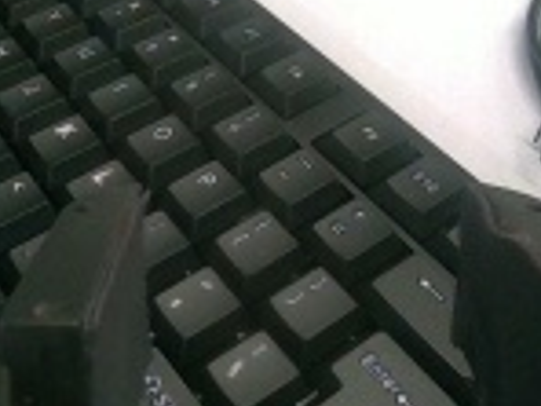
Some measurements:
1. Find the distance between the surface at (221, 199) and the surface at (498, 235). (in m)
0.093 meters
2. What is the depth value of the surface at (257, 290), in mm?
164 millimeters
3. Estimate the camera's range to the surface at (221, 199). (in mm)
177 millimeters
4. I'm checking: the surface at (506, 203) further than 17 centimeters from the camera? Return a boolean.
false
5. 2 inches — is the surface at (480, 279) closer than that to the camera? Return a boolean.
false
